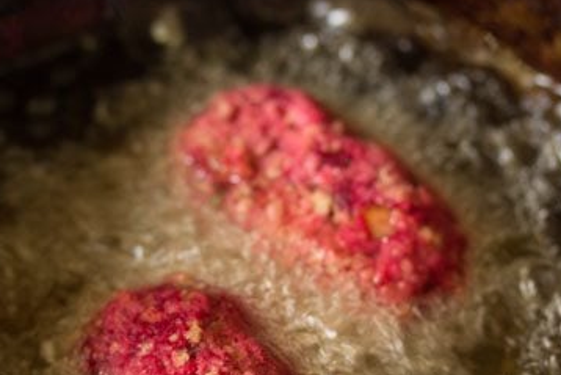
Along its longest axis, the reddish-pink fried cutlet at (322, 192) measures 0.073m.
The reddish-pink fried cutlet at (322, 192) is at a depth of 0.411m.
